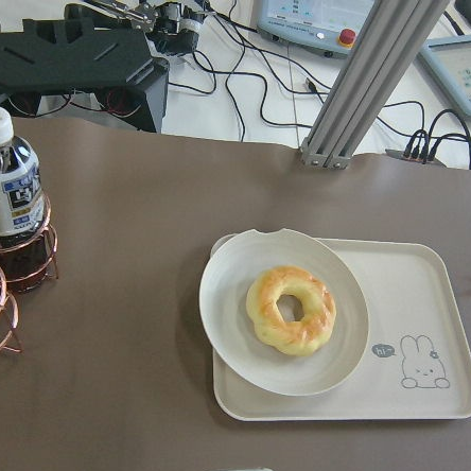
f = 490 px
width across the doughnut - 0.102 m.
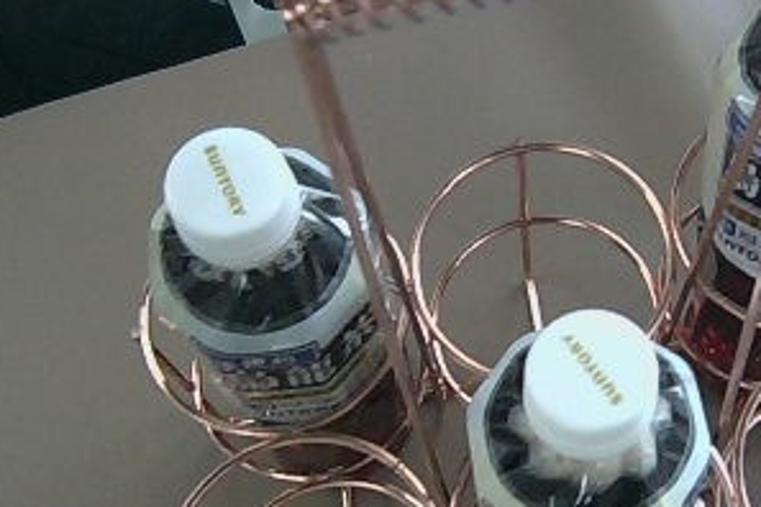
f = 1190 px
width across the white cap at pixel (x=231, y=185) - 0.031 m.
